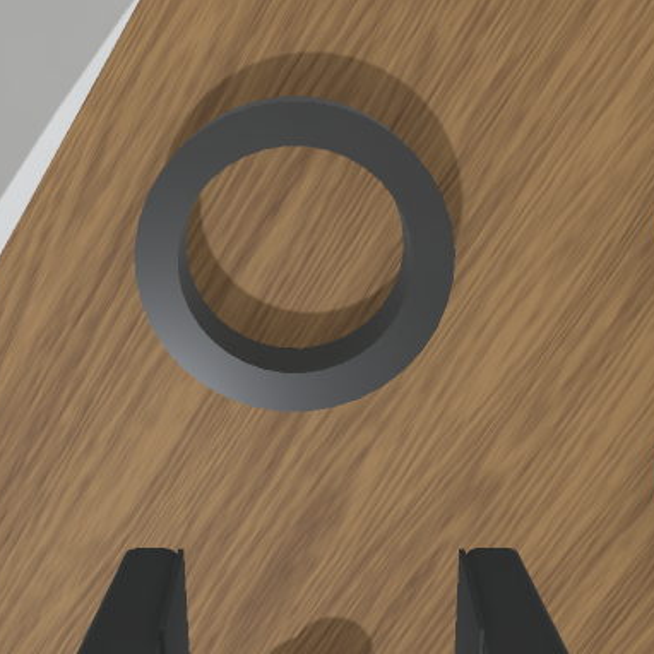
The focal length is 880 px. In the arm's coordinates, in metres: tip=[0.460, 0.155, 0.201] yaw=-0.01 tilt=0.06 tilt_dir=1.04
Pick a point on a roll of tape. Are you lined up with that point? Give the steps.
Roll of tape: pixel (295, 367)
Spot straight below the gripper: (303, 253)
Error right in the picture ≈ -0.004 m
Error up in the picture ≈ -0.035 m
Picture right, in the arm's axes = (cos(yaw), sin(yaw)) = (cos(-0.01), sin(-0.01)) = (1.000, -0.010)
Picture up, in the arm's axes = (-sin(yaw), cos(yaw)) = (0.010, 1.000)
Move = error right × picture right + error up × picture up = -0.004 × (1.000, -0.010) + (-0.035) × (0.010, 1.000) = (-0.004, -0.035) m
New position = tip + move = (0.460, 0.155) + (-0.004, -0.035) = (0.456, 0.120) m
Distance to move = √((-0.004)² + (-0.035)²) = 0.035 m
Lined up (within 0.02 m)? 0.035 ≥ 0.02, so no
